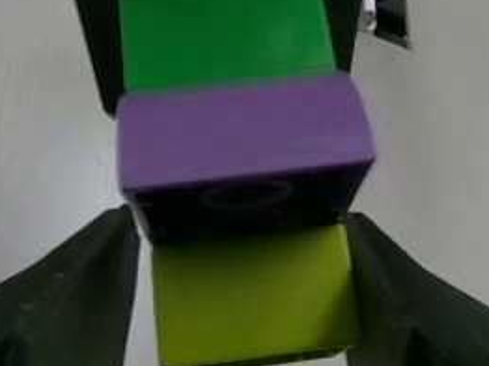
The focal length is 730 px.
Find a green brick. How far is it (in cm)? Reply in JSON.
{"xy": [228, 30], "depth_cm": 11.3}
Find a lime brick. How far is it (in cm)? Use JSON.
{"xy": [254, 297], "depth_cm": 11.6}
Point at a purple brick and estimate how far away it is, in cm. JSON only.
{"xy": [247, 137], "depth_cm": 9.3}
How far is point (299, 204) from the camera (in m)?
0.10
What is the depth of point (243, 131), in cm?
9.4
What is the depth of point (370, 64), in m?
0.58
